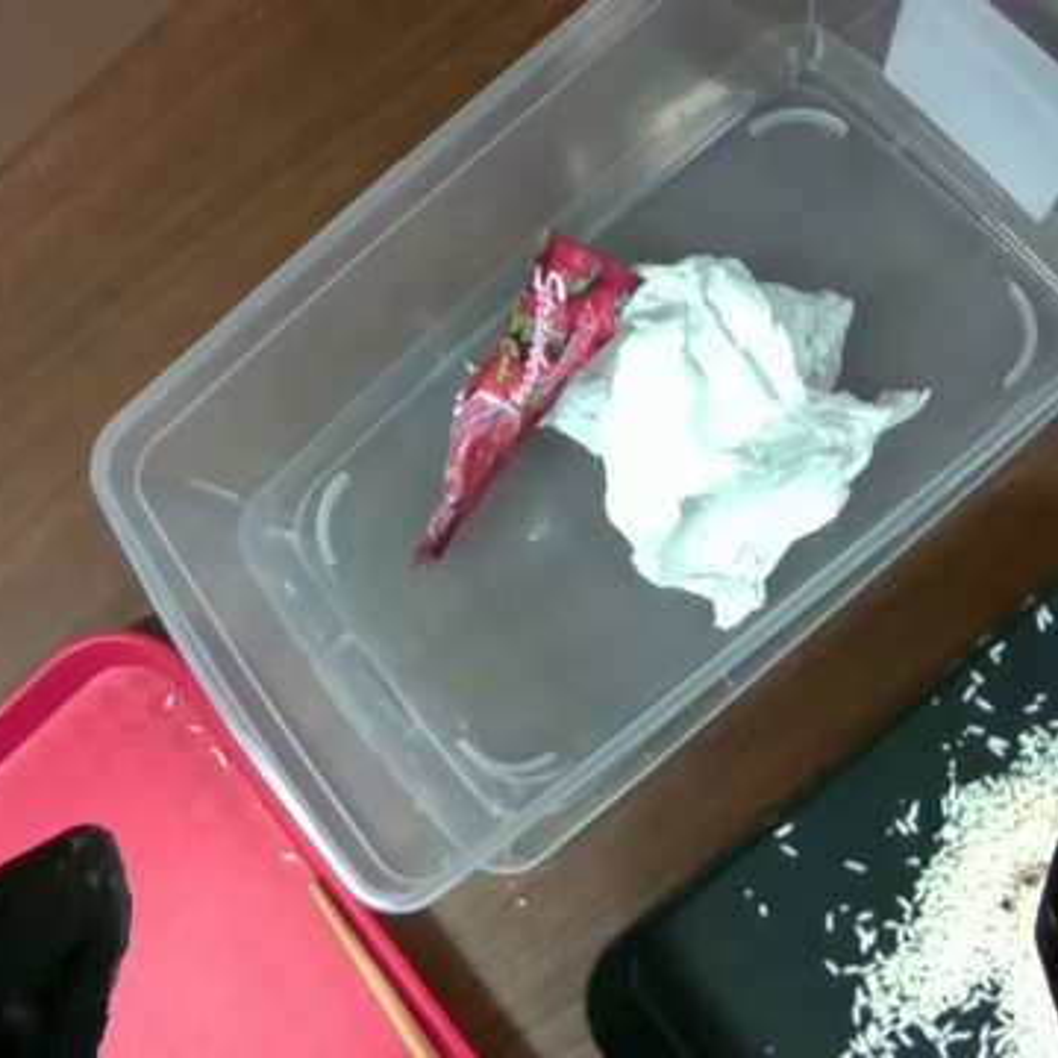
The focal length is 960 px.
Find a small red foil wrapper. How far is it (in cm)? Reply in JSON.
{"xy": [562, 327], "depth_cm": 35.5}
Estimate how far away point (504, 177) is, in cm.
34.1
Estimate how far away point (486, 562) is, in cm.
38.0
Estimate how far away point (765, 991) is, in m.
0.336
